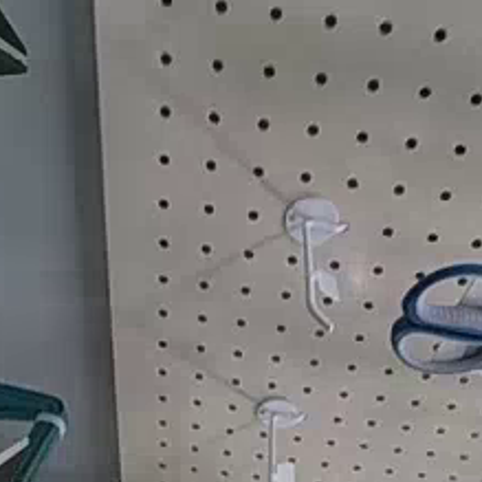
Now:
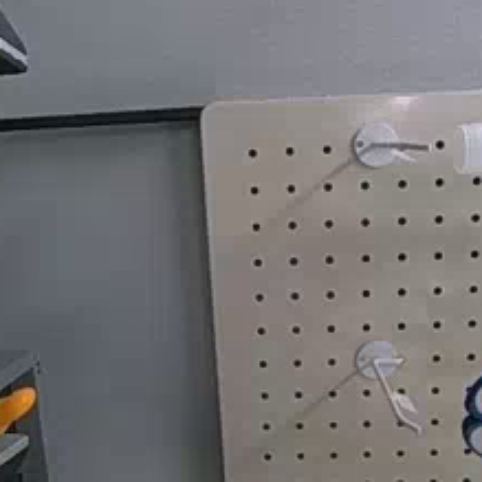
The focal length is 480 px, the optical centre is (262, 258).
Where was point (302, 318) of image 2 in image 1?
[222, 150]
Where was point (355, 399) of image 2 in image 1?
[276, 265]
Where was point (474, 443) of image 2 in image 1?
[401, 348]
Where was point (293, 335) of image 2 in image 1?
[207, 172]
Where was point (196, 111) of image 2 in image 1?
out of view
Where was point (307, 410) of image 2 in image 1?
[214, 268]
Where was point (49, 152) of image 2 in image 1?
out of view
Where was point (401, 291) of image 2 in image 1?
[362, 136]
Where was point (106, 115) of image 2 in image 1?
out of view
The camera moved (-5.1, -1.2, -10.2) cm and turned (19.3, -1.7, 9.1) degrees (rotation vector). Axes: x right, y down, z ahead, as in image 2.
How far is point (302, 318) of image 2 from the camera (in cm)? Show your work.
Same point in image 1: (222, 150)
Lens distortion: small
Without the rotation = (222, 150) rotated by (-19.3, 1.7, -9.1) degrees = (233, 320)
Disparity in x = 233 - 302 = -69 px
Pixels from centre = 233 - 262 = -29 px
Depth = (focal length * move right - pixels from centre * move ahead) / disparity = (480 * (-5.1) - (-29) * (-10.2)) / (-69) = (-2448 - 295.8) / (-69) = -2743.8 / (-69) = 39.8 cm
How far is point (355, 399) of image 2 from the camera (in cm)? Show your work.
Same point in image 1: (276, 265)
Lens distortion: small
Without the rotation = (276, 265) rotated by (-19.3, 1.7, -9.1) degrees = (306, 430)
Disparity in x = 306 - 355 = -49 px
Pixels from centre = 306 - 262 = 44 px
Depth = (focal length * move right - pixels from centre * move ahead) / disparity = (480 * (-5.1) - 44 * (-10.2)) / (-49) = (-2448 - (-448.8)) / (-49) = -1999.2 / (-49) = 40.8 cm
